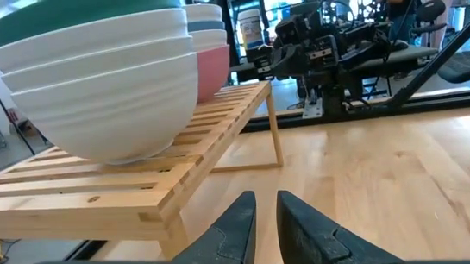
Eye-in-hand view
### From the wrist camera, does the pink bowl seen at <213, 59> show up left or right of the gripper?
left

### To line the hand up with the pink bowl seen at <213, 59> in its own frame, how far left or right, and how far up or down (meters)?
left 0.055 m and up 0.052 m

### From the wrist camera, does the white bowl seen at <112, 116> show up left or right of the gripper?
left

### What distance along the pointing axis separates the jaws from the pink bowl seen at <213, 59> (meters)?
0.330 m

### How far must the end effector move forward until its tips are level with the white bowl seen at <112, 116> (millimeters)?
88 mm

